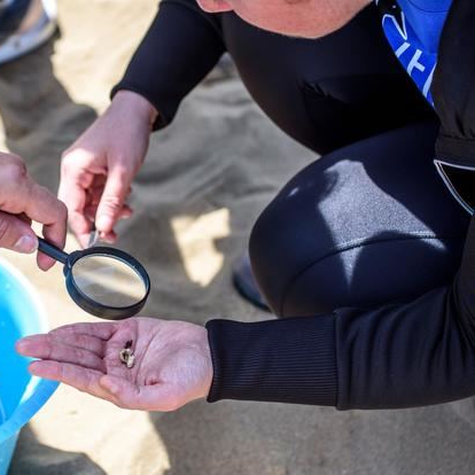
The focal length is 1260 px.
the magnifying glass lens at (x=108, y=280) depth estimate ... 103.6 centimeters.
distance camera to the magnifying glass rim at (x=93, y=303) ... 100.1 centimeters.
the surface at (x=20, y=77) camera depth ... 147.6 centimeters.
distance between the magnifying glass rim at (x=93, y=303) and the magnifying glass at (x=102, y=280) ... 3.6 centimeters.
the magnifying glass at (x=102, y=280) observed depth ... 103.2 centimeters.
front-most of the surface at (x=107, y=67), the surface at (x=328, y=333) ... The surface at (x=328, y=333).
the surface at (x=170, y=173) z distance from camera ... 136.4 centimeters.
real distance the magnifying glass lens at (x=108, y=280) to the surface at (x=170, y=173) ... 35.0 centimeters.
